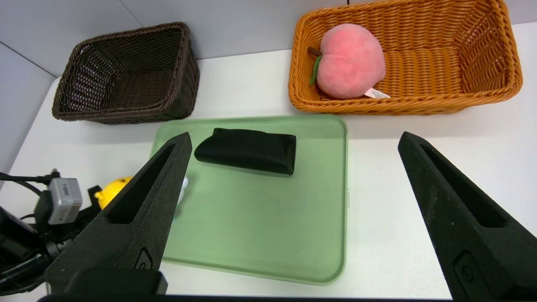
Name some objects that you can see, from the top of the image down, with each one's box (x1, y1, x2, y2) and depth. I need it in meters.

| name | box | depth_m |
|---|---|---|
| orange wicker basket | [289, 0, 522, 115] | 0.450 |
| dark brown wicker basket | [52, 22, 199, 124] | 0.636 |
| pink plush peach | [316, 23, 386, 99] | 0.399 |
| green tray | [151, 115, 347, 284] | 0.439 |
| black cloth pouch | [194, 128, 296, 175] | 0.452 |

